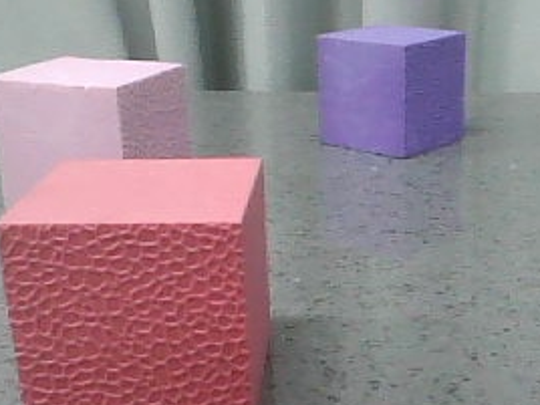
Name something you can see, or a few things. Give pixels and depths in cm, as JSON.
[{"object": "dark purple foam cube", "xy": [397, 93], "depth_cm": 51.8}, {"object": "pink foam cube", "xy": [73, 109], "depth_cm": 41.0}, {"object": "red textured foam cube", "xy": [140, 289], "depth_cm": 25.0}]
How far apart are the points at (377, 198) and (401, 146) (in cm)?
3.3
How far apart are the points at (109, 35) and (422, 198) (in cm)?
28.6
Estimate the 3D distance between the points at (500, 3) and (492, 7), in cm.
0.9
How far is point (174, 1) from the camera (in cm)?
68.6
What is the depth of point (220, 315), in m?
0.254
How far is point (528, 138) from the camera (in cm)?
72.2
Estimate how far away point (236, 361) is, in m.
0.259
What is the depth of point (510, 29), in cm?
71.1
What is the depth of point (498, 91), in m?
0.734
